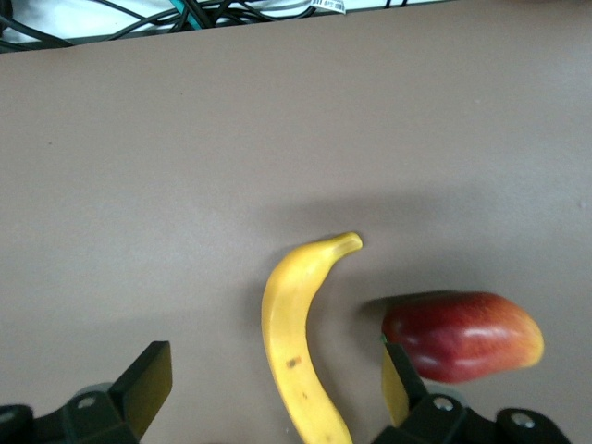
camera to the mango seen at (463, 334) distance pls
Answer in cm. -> It's about 25.3 centimetres away.
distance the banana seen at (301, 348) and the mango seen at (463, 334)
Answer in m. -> Around 0.118 metres, point to point.
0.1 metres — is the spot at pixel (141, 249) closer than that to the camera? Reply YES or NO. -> NO.
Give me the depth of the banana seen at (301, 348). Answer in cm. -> That's 27.2 centimetres.
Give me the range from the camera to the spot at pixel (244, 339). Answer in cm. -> Approximately 30.7 centimetres.
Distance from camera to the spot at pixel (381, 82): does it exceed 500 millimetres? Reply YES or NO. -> NO.
